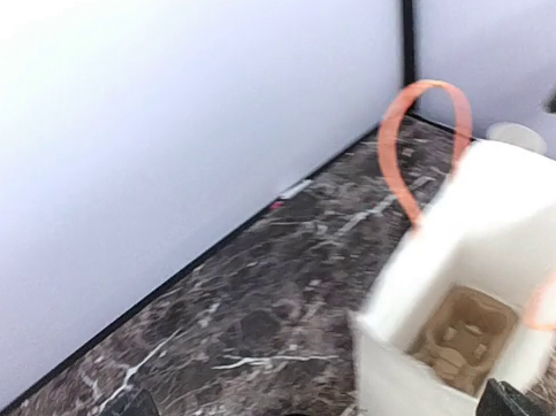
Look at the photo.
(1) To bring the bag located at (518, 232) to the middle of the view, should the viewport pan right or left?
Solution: right
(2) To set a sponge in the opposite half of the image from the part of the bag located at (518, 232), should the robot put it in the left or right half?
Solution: left
